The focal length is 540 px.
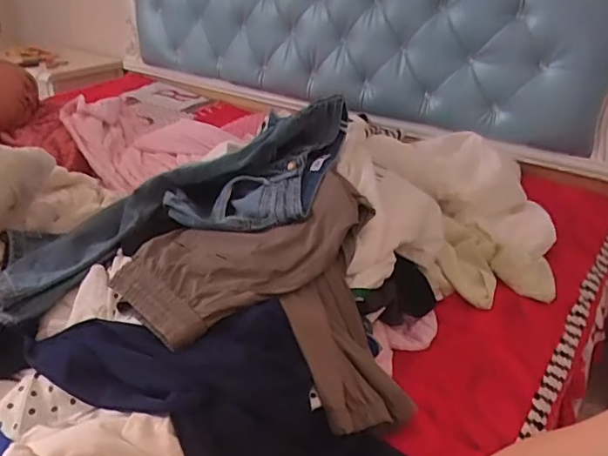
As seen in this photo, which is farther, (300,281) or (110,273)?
(110,273)

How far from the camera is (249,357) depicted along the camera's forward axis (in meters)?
0.611

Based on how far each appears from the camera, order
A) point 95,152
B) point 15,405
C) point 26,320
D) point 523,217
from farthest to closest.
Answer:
1. point 95,152
2. point 523,217
3. point 26,320
4. point 15,405

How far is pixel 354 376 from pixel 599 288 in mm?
667

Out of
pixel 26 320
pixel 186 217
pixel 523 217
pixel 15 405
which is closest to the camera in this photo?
pixel 15 405

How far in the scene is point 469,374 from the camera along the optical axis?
84.4 centimetres

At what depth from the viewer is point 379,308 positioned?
2.685 feet

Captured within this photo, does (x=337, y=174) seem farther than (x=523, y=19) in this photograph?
No

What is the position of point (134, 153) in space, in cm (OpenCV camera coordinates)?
(-41.8, -18.4, 134.1)

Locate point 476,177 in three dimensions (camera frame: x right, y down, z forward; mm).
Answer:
(374, -109, 1180)

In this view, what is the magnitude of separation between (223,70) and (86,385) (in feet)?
4.745

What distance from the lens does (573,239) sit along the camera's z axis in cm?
112.2

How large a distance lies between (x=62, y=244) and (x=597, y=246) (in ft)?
3.436

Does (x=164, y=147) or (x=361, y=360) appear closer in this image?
(x=361, y=360)

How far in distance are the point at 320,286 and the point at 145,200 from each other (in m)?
0.373

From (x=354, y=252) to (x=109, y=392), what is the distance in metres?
0.377

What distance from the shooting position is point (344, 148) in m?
1.013

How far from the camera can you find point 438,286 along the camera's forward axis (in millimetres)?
959

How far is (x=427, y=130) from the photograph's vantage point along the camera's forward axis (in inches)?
57.31

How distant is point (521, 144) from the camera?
1383mm

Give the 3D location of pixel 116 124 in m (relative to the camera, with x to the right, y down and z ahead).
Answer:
(-0.497, -0.276, 1.439)

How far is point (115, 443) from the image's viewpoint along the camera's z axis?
54.9 centimetres

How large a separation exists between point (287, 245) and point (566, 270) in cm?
59.5
